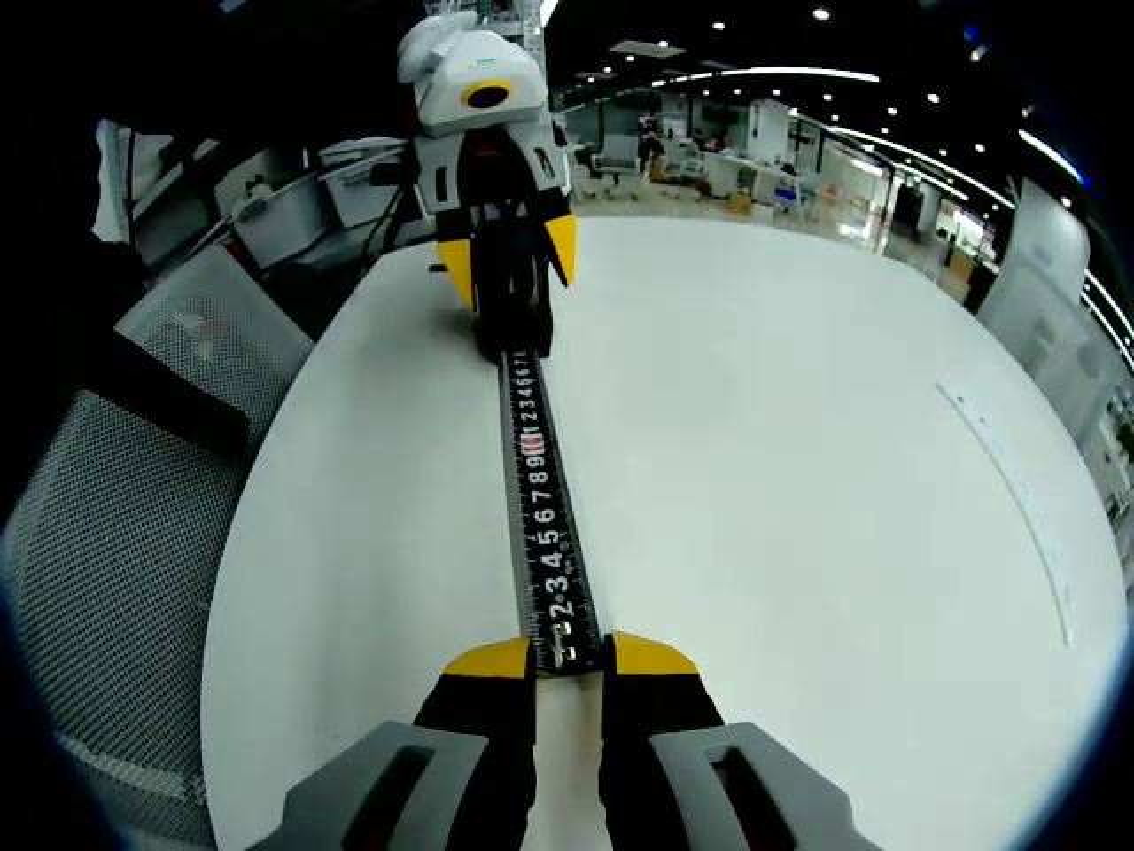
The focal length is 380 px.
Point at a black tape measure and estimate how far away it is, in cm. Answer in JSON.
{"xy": [564, 633], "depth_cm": 11.8}
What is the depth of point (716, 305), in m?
0.29
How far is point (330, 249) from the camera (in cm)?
85.5
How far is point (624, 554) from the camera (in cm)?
15.1
